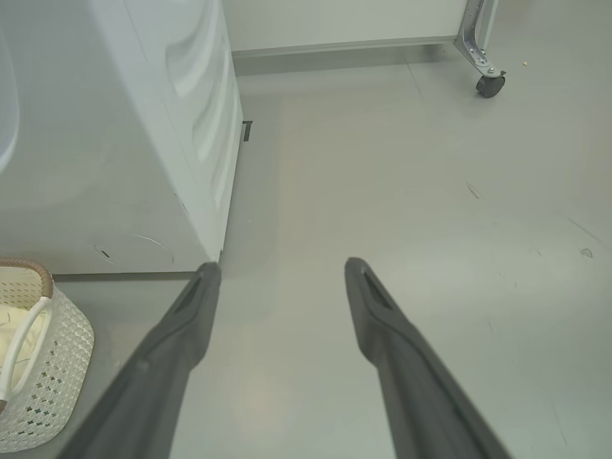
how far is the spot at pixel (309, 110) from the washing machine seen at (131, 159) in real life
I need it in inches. I'd say 21.2 inches.
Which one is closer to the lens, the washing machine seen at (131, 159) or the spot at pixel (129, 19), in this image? The spot at pixel (129, 19) is closer to the camera.
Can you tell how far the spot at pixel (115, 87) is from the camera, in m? Roughly 0.233 meters.
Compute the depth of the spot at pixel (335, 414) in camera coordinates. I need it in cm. Roughly 37.6 centimeters from the viewpoint.
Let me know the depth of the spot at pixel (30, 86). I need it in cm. The camera is 22.7 centimeters from the spot at pixel (30, 86).
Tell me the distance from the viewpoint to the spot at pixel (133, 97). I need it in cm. Close to 24.7 centimeters.
